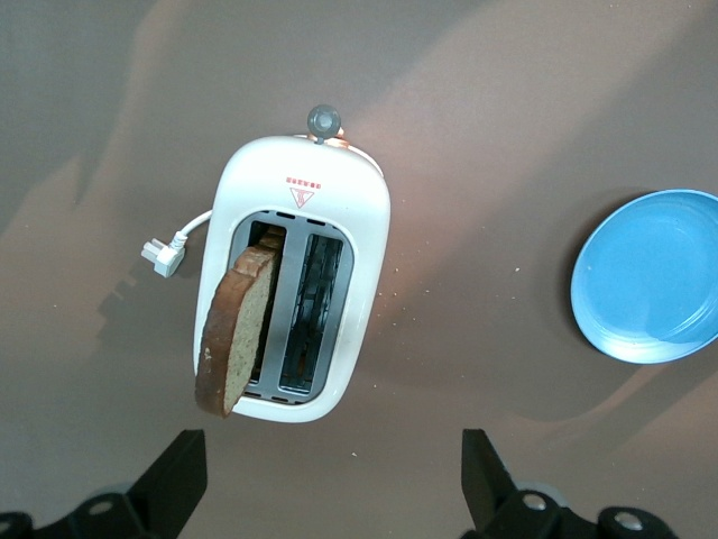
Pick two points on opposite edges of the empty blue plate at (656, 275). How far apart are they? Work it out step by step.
Actual size ≈ 19.6 cm
Opposite edges: (643, 195), (643, 364)
Size in the image = 364 - 195 = 169 px
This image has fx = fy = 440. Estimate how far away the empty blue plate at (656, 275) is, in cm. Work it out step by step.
Depth = focal length · actual size / size in the image = 440 · 19.6 / 169 = 51.0 cm
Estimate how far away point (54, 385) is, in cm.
51.5
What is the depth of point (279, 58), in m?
0.42
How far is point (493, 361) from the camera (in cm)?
51.9
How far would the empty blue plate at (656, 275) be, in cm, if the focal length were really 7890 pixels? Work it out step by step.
Depth = focal length · actual size / size in the image = 7890 · 19.6 / 169 = 915.1 cm
